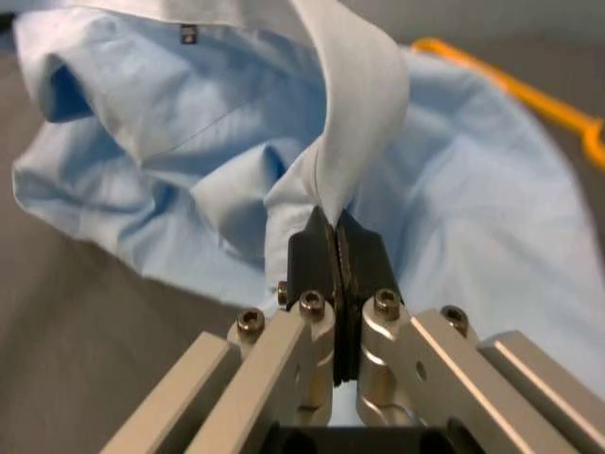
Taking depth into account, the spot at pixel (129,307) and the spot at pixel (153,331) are 1.6 in apart.
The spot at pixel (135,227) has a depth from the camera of 12.4 in.
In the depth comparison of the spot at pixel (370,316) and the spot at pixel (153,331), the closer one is the spot at pixel (370,316).
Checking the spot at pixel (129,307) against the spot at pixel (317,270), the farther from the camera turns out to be the spot at pixel (129,307).
